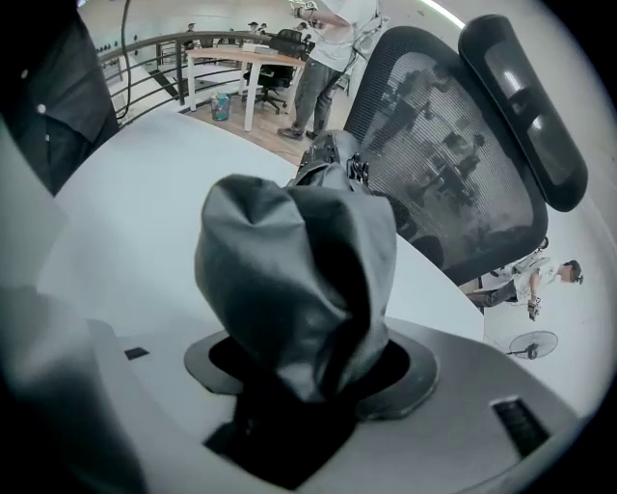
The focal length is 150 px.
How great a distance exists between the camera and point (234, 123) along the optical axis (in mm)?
1259

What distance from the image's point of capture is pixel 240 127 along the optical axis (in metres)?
1.26

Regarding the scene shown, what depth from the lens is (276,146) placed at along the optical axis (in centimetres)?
129.3
